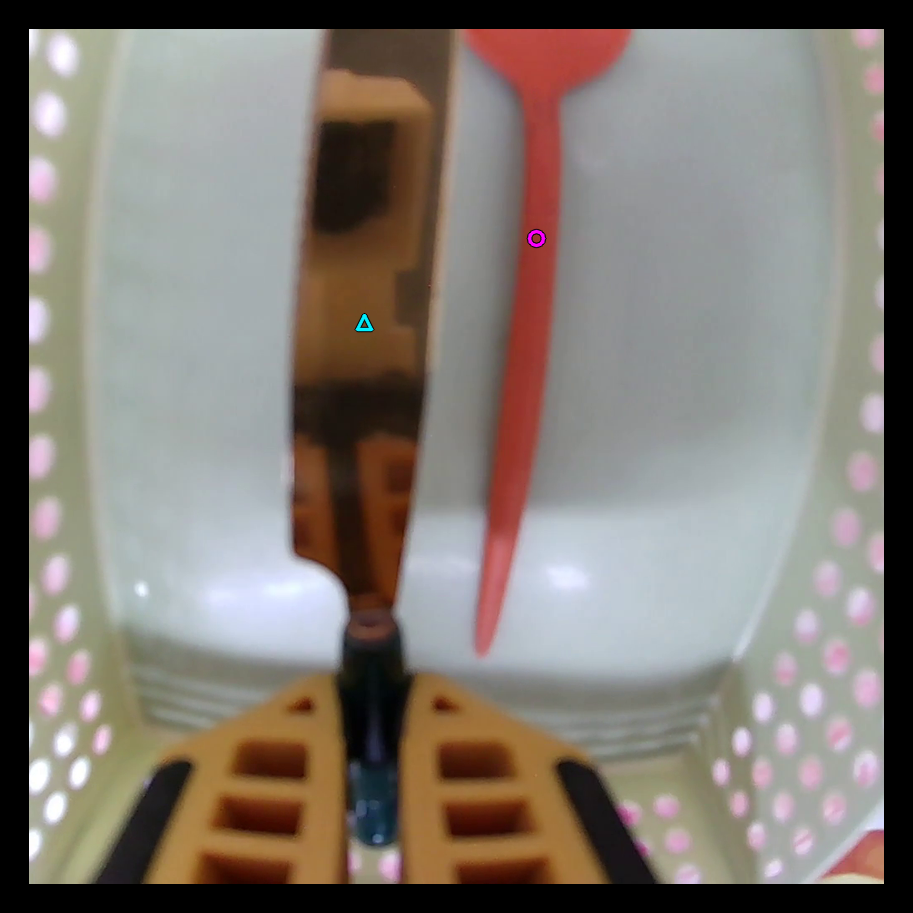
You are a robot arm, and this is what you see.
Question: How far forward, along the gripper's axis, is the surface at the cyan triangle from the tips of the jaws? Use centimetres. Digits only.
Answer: 0.6

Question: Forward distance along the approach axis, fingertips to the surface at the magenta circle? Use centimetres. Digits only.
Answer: 5.3

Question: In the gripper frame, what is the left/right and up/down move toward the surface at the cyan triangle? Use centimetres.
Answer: left: 0.4, up: 6.6

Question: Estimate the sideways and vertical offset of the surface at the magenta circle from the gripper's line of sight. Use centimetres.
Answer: right: 3.0, up: 7.2

